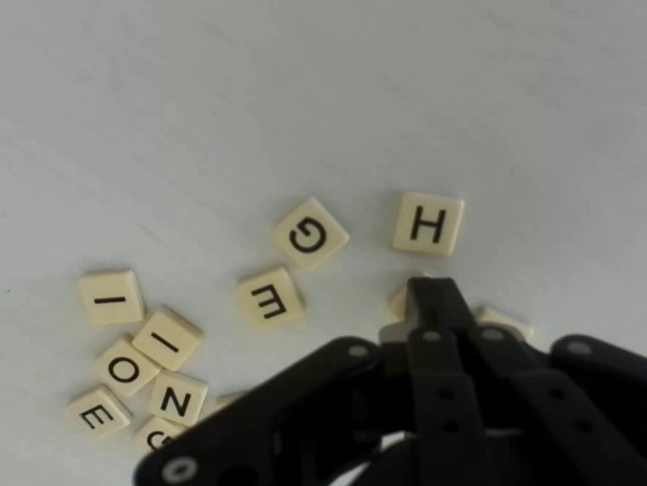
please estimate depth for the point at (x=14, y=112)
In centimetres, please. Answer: 16.4 cm
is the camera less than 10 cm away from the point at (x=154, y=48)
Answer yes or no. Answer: no
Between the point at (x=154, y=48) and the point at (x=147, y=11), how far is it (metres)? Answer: 0.009 m
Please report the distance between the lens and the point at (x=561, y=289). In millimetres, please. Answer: 170 mm
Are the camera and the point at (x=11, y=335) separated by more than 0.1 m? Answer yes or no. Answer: yes
